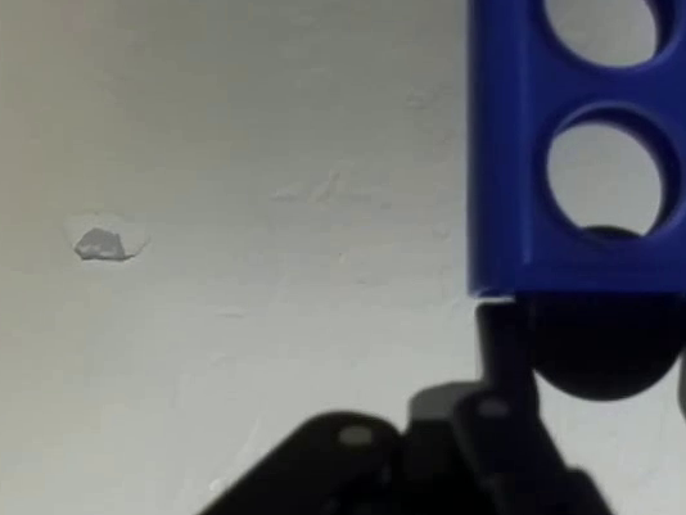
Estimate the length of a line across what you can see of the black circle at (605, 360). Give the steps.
Physical size ≈ 1.9 cm
Edge pixels: (605, 296), (605, 401)
Size in pixels = 401 − 296 = 105 px
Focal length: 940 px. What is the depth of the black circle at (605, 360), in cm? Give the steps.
Depth = focal length × physical size / size in pixels = 940 × 1.9 / 105 = 17.0 cm
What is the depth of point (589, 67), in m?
0.17
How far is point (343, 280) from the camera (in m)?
0.26
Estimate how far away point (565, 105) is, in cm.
17.1
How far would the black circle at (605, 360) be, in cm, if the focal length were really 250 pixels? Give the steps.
Depth = focal length × physical size / size in pixels = 250 × 1.9 / 105 = 4.5 cm
